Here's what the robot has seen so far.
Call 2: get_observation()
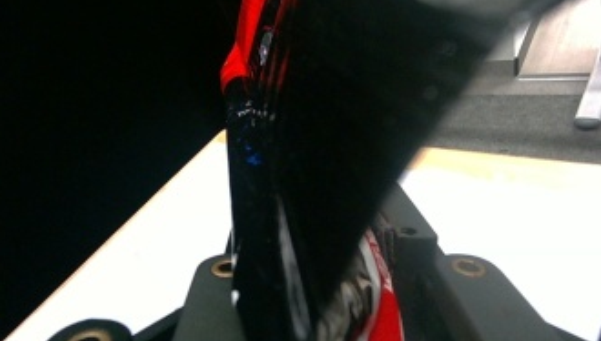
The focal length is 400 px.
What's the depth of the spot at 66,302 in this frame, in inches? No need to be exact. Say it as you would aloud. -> eighteen inches
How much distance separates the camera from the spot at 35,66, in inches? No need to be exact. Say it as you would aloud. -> forty inches
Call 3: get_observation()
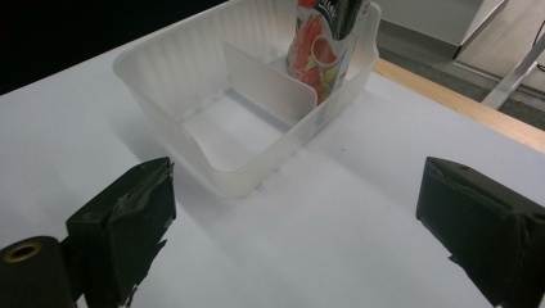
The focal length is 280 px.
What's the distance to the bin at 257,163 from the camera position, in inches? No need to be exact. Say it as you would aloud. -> nine inches
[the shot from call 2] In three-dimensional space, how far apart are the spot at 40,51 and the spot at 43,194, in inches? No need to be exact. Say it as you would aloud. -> fifteen inches
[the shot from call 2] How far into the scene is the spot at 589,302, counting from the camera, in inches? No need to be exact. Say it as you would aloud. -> eleven inches
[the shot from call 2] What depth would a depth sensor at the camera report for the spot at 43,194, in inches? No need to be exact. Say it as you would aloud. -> forty-three inches
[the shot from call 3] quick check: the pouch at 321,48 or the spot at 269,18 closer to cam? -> the pouch at 321,48
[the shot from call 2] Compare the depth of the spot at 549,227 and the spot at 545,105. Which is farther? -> the spot at 545,105
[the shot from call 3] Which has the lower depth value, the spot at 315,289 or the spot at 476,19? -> the spot at 315,289
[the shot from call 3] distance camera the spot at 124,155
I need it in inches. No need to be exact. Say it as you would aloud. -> eleven inches
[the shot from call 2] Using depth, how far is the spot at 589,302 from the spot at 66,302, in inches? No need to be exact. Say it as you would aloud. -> twenty-one inches
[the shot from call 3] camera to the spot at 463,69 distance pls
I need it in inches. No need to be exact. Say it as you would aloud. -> fifty-four inches
